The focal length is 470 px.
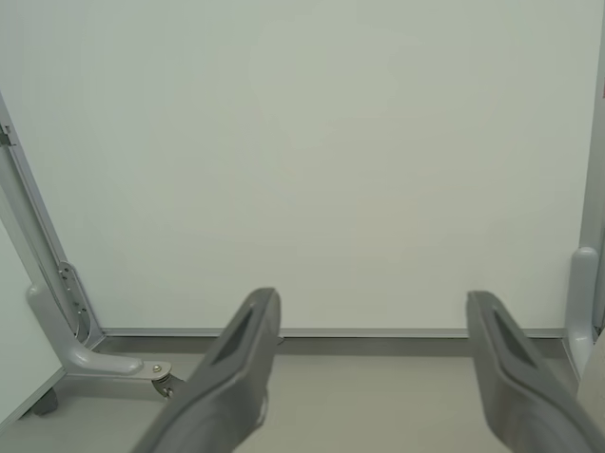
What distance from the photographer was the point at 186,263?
0.903 metres

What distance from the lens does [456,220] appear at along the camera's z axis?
0.733 meters

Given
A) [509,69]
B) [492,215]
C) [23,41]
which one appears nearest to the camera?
[509,69]

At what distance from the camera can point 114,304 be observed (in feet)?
3.250

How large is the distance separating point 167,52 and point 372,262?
0.464 meters

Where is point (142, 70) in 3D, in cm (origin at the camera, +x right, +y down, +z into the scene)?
(-24.8, -24.2, 77.9)

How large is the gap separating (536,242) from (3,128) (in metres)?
0.926

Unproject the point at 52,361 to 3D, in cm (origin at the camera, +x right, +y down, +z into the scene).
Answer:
(-45.4, 24.9, 88.0)

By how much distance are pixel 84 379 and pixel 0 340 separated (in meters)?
0.169

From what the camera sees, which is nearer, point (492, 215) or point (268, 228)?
point (492, 215)

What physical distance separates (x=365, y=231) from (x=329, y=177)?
0.359ft

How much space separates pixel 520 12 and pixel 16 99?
0.816 meters

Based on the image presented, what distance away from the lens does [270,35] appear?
0.707m

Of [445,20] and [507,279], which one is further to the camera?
[507,279]

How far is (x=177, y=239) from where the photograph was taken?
0.887 m

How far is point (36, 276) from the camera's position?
2.816 ft

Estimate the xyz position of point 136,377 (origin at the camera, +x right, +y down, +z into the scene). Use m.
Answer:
(-0.298, 0.275, 0.856)

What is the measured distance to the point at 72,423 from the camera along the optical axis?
878mm

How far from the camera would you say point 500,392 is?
7.8 centimetres

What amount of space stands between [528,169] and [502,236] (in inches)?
4.52

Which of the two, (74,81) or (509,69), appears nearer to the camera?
(509,69)

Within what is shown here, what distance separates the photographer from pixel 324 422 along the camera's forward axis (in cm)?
75.8

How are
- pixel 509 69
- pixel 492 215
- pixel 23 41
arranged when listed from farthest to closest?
pixel 23 41 → pixel 492 215 → pixel 509 69
